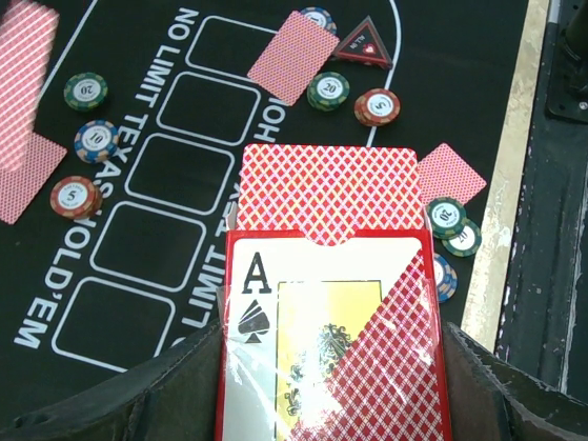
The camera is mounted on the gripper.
(1) Is the measured width of the green chip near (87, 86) above 8 cm?
[A] Yes
[B] No
Solution: [B] No
(2) Taking the green chip as the reference point, is the red-backed card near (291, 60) to the right or to the left in the picture?
[A] right
[B] left
Solution: [A] right
